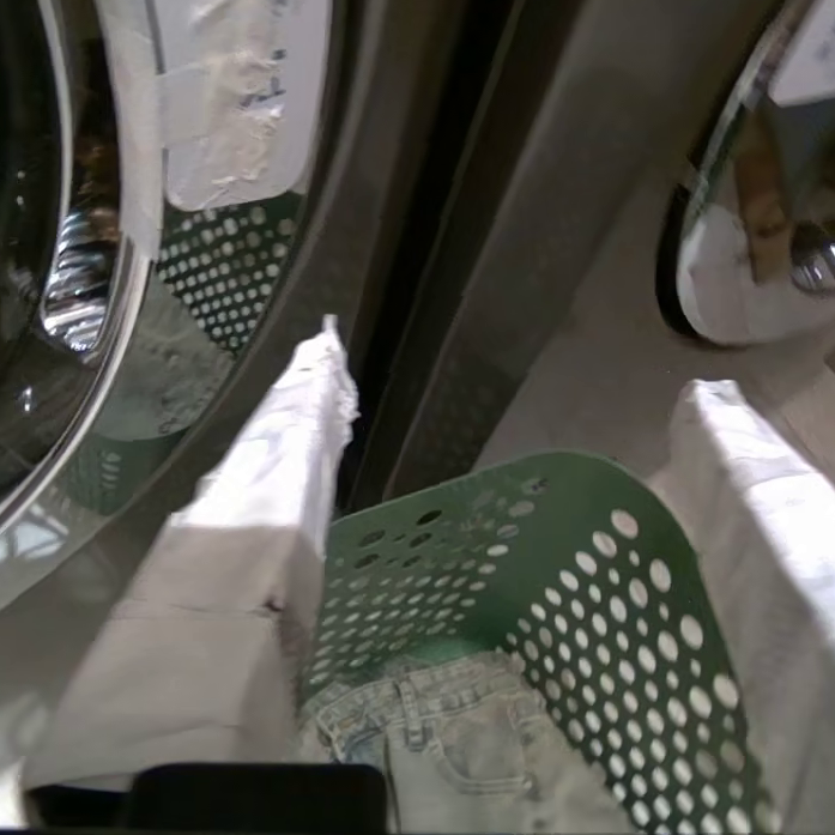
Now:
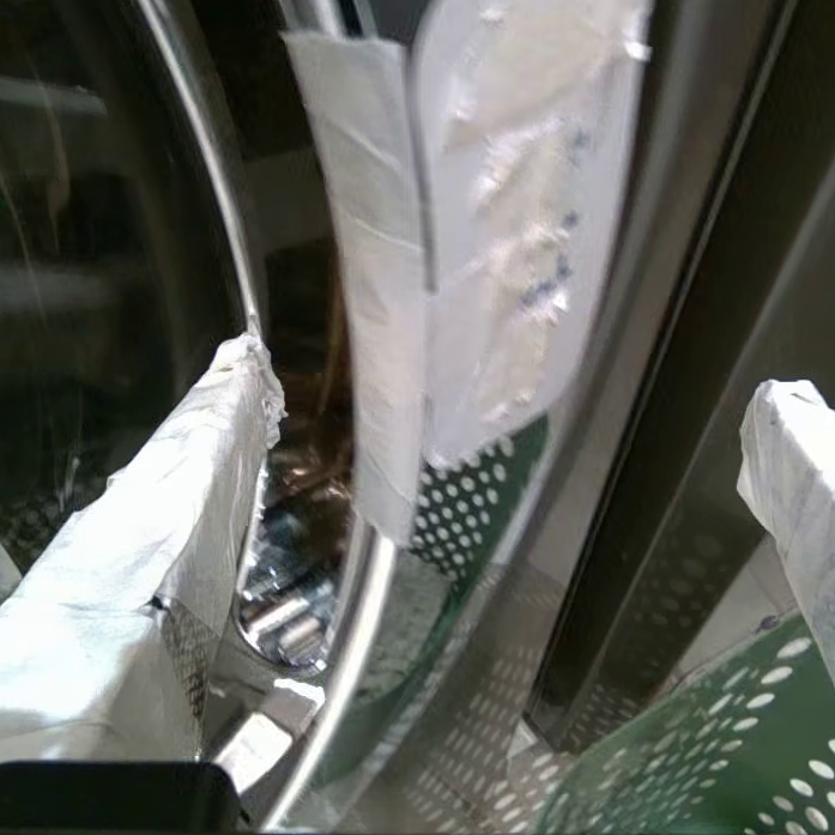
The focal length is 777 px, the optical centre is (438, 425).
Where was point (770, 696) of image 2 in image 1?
[508, 520]
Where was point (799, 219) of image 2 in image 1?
[526, 124]
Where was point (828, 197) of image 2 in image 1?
[546, 111]
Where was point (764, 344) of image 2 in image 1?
[504, 219]
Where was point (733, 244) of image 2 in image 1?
[480, 134]
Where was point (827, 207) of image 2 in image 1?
[546, 119]
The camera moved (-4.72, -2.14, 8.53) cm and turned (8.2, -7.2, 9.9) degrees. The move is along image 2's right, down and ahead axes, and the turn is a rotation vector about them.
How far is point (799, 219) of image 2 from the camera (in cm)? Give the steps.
In image 1: (526, 124)
Lens distortion: small
With the camera's turn undone = (526, 124) rotated by (-8.2, 7.2, -9.9) degrees = (577, 223)
Disparity in x = 577 - 799 = -222 px
Pixels from centre = 577 - 438 = 139 px
Depth = (focal length * move right - pixels from centre * move ahead) / disparity = (777 * (-4.72) - 139 * 8.53) / (-222) = (-3667.44 - 1185.67) / (-222) = -4853.11 / (-222) = 21.9 cm
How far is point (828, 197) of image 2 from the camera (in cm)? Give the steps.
In image 1: (546, 111)
Lens distortion: small
With the camera's turn undone = (546, 111) rotated by (-8.2, 7.2, -9.9) degrees = (594, 207)
Disparity in x = 594 - 828 = -234 px
Pixels from centre = 594 - 438 = 156 px
Depth = (focal length * move right - pixels from centre * move ahead) / disparity = (777 * (-4.72) - 156 * 8.53) / (-234) = (-3667.44 - 1330.68) / (-234) = -4998.12 / (-234) = 21.4 cm
